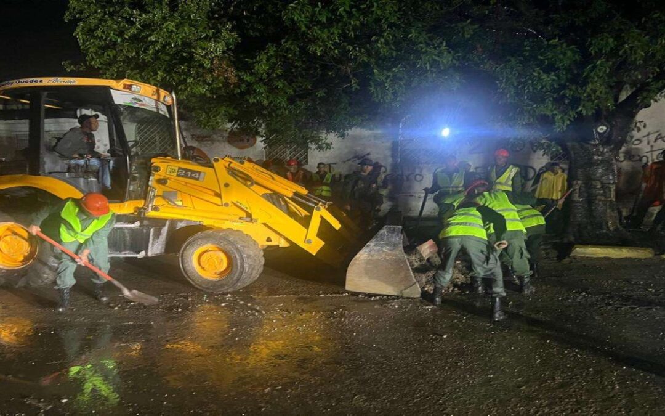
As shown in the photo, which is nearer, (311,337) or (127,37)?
(311,337)

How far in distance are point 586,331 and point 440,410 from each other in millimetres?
2237

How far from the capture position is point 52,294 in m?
6.24

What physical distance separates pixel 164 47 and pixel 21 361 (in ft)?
18.0

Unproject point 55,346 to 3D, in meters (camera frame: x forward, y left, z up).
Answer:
(4.78, 2.57, -1.29)

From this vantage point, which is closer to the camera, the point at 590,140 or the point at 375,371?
the point at 375,371

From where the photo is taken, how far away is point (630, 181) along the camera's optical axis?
1267 centimetres

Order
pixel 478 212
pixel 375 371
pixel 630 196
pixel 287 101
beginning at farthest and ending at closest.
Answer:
pixel 630 196
pixel 287 101
pixel 478 212
pixel 375 371

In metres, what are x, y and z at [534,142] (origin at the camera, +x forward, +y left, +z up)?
(9.31, -3.65, 1.19)

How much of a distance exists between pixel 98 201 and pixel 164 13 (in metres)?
3.83

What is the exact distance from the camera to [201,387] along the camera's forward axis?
13.3ft

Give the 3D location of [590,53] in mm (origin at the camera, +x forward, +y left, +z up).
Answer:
(7961, -3992, 2385)

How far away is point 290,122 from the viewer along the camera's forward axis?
970 centimetres

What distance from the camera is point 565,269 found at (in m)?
7.46

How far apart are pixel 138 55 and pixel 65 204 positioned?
12.5ft

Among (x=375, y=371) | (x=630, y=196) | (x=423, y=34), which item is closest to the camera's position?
(x=375, y=371)

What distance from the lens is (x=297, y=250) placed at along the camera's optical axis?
8.89 meters

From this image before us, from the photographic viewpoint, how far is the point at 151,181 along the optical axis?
253 inches

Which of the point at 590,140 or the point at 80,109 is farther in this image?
the point at 590,140

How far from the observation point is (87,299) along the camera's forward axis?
6.11 meters

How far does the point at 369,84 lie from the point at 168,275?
4.34m

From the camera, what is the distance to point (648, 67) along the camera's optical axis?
7.48 metres

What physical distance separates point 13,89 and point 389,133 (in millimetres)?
8822
